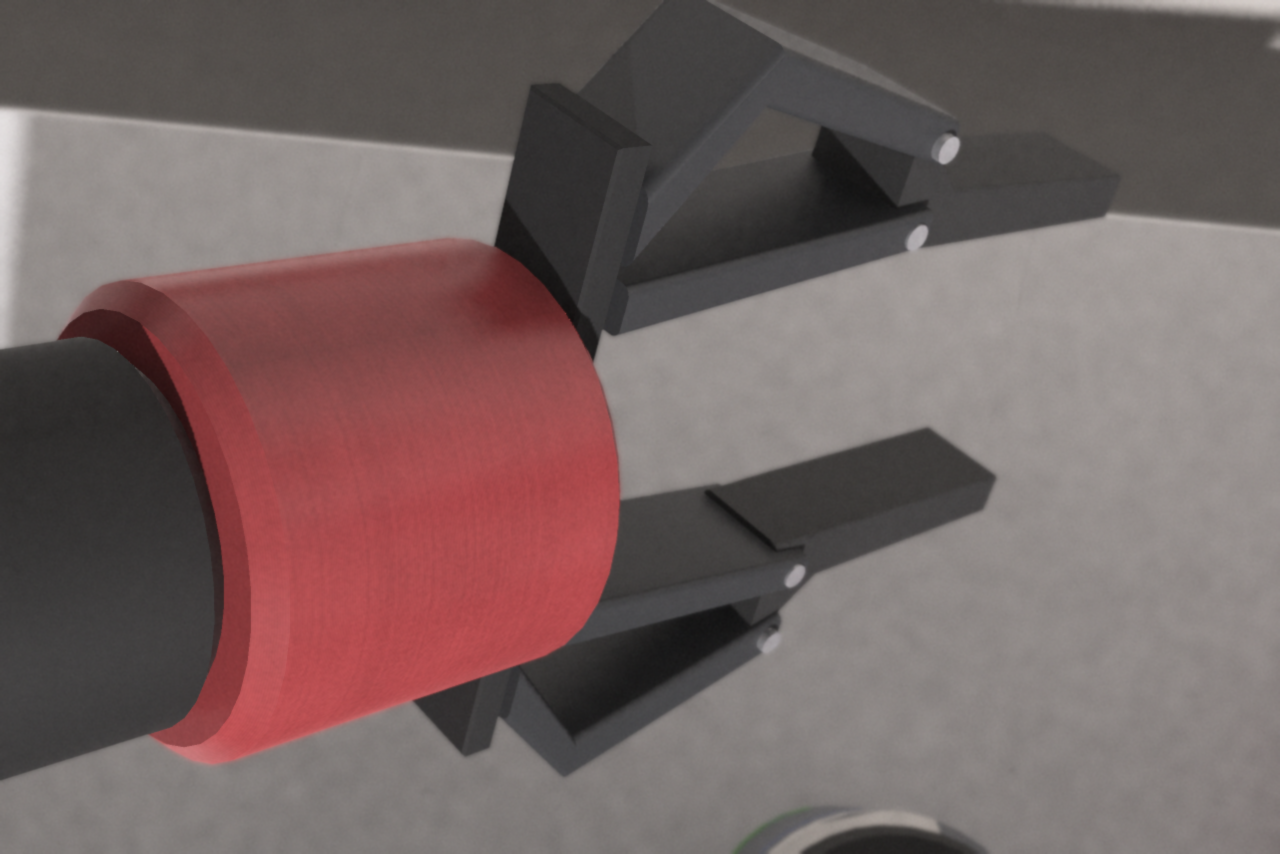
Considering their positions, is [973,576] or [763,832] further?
[973,576]

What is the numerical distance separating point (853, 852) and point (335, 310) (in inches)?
9.70

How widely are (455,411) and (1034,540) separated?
1.295ft

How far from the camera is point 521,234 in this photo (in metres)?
0.246

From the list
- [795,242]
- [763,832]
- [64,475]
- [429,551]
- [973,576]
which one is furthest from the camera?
[973,576]

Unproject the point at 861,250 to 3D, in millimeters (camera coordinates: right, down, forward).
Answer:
(34, -27, 271)

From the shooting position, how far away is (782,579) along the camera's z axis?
12.21 inches

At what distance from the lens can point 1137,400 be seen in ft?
1.938

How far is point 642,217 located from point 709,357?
358mm

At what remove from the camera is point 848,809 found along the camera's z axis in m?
0.479

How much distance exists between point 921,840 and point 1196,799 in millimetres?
184

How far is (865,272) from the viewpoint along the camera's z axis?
0.599 metres

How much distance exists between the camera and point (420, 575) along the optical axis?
0.706 ft

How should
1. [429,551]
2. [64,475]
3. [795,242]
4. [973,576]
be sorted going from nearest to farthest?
[64,475]
[429,551]
[795,242]
[973,576]

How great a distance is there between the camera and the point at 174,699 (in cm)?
20.7

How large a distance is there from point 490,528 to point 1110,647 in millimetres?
397

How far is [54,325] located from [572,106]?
1.328 feet

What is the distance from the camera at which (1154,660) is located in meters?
0.574

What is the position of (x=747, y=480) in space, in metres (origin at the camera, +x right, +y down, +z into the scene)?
(0.020, 0.010, 0.325)

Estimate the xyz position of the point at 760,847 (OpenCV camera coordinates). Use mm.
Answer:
(33, 114, 482)

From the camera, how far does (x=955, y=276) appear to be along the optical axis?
0.599m

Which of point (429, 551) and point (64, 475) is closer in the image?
point (64, 475)
